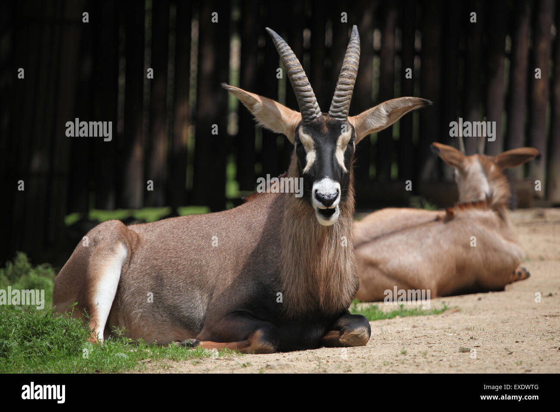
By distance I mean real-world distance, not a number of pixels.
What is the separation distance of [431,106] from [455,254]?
3.96 m

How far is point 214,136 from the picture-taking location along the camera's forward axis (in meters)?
11.0

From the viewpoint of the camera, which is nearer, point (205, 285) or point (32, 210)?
point (205, 285)

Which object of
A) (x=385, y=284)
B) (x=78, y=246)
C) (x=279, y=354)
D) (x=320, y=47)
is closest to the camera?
(x=279, y=354)

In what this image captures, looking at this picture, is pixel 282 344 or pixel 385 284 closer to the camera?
pixel 282 344

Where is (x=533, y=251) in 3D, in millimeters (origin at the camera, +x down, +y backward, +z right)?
(707, -10820, 3976)

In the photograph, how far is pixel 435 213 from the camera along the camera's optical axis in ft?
31.9

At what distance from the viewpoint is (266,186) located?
7180 mm

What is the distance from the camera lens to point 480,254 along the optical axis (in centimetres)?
898

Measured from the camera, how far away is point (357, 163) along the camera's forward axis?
1153cm

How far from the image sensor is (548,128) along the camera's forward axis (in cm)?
1281

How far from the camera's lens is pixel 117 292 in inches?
259

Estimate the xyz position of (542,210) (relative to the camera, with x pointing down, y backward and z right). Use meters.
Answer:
(0.07, -12.44, 4.75)

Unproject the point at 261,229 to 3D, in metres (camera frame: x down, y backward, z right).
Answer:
(0.22, -6.33, -0.17)

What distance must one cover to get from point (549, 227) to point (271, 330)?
301 inches

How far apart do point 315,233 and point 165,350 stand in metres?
1.56

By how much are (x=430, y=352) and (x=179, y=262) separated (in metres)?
2.53

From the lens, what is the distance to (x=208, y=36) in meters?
10.9

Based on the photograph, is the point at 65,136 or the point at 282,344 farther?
the point at 65,136

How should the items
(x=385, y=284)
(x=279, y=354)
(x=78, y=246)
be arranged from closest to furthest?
(x=279, y=354) < (x=78, y=246) < (x=385, y=284)

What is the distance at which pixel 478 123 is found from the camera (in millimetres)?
12219

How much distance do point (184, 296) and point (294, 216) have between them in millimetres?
1316

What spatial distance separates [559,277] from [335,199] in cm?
539
